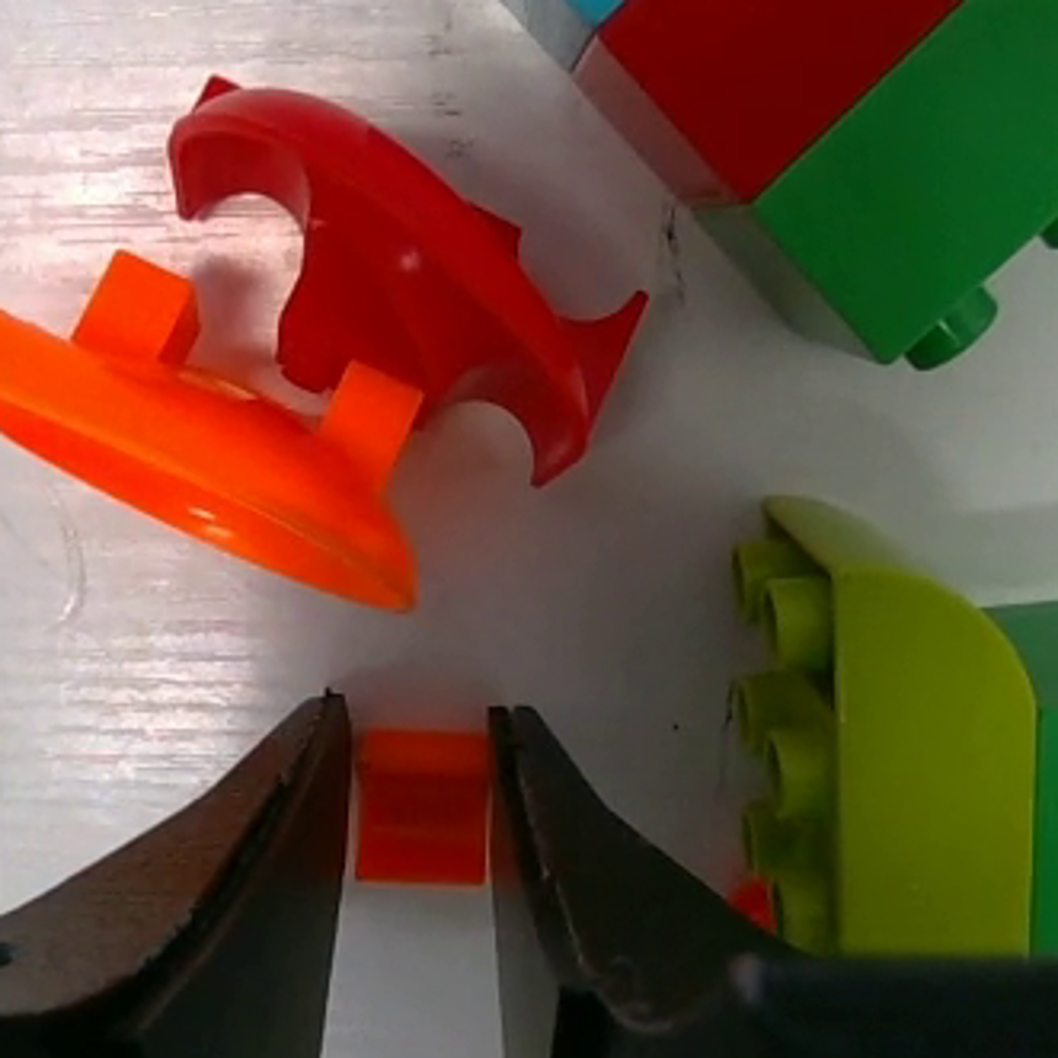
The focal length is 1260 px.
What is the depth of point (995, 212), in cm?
10.6
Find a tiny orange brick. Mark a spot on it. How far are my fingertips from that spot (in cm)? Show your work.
Where the fingertips would meet: at (415, 725), depth: about 14.9 cm
Tiny orange brick: at (423, 803), depth: about 14.7 cm
Forward = object depth - fingertip depth = 14.7 - 14.9 = -0.2 cm
Right of the fingertips: about 0.1 cm
Down from the fingertips: about 0.9 cm
Total distance = sqrt(forward^2 + right^2 + down^2) = sqrt((-0.2)^2 + 0.1^2 + 0.9^2) = 0.9 cm
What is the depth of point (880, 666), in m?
0.117
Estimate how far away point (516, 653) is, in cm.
15.0
